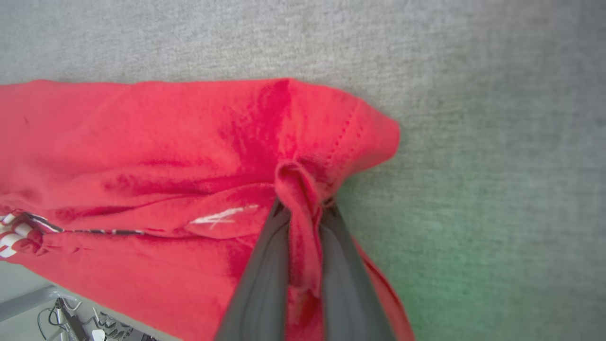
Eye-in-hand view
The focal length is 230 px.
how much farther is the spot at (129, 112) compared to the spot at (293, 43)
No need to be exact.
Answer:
Roughly 2 cm farther from the camera.
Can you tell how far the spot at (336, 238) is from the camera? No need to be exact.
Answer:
Approximately 7 cm.
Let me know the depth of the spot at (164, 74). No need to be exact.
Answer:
Roughly 11 cm from the viewpoint.
